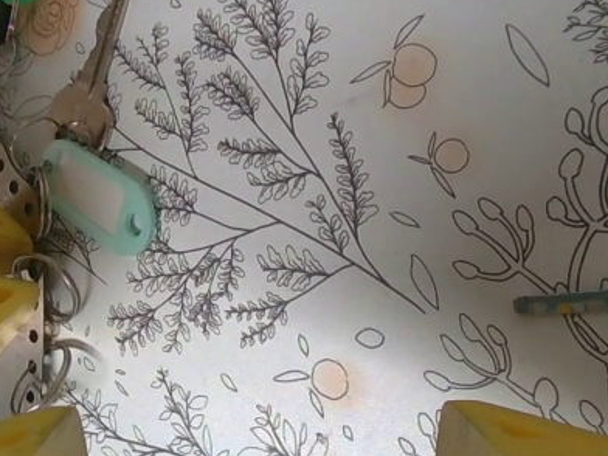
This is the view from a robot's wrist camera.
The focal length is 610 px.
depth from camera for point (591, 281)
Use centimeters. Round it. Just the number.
11

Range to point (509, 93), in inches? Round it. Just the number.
5

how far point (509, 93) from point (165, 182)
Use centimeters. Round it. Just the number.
9

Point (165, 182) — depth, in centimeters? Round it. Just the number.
16

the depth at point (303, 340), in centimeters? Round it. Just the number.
14

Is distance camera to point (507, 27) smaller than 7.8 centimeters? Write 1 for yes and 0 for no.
0

